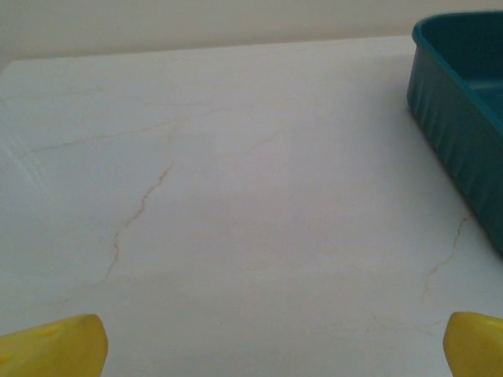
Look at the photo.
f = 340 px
Prompt: What depth would a depth sensor at the camera report for the dark teal bin at (490,94)? Use a full sentence.
Response: In camera coordinates, the dark teal bin at (490,94) has a depth of 12.2 inches.

Prompt: Which way should you move, and how far in each direction, so you point directly at the dark teal bin at (490,94)? Use a full sentence.
Response: In the plane at right angles to the fingers, the tool must move to align with the dark teal bin at (490,94) by 8.0 inches right and 1.2 inches up.

